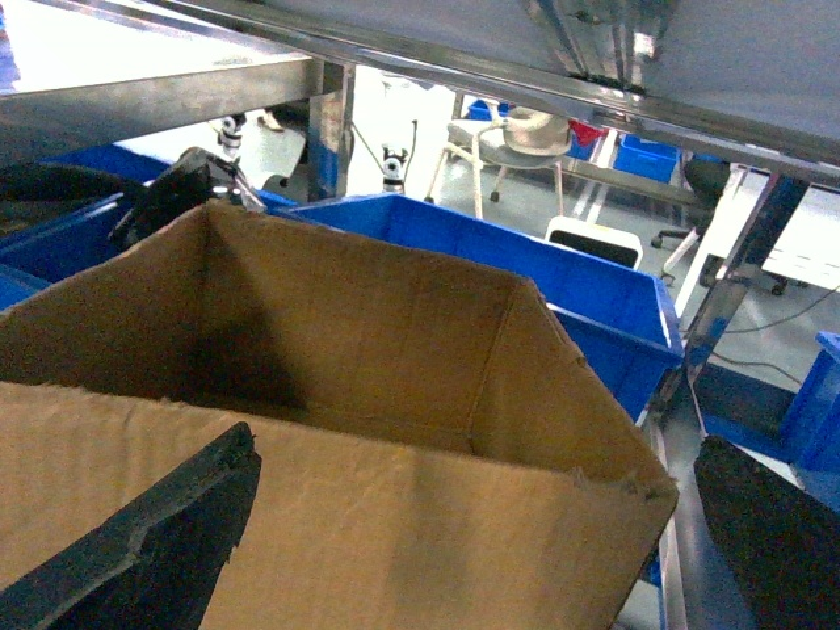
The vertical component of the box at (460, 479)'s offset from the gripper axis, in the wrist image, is 3.8 inches down.
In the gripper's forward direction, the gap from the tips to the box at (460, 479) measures 3.3 inches.
